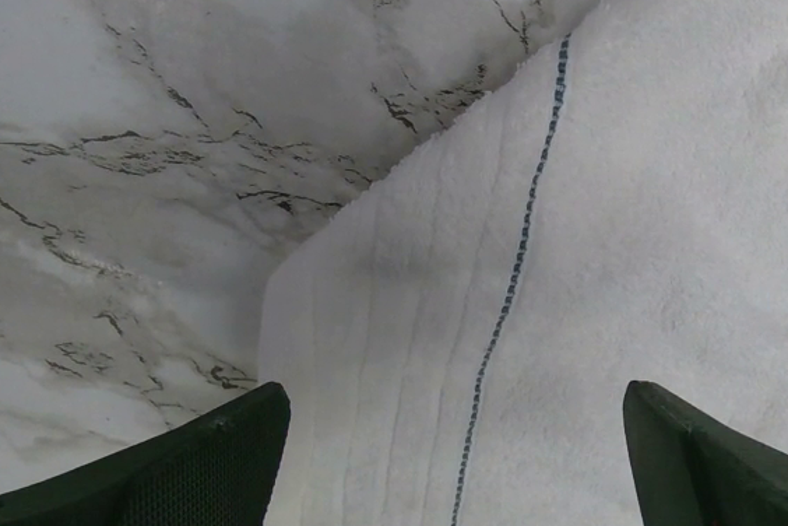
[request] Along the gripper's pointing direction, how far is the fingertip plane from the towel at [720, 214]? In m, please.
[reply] 0.082 metres from the fingertips.
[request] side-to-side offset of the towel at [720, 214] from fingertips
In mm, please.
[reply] It's 90 millimetres to the right.
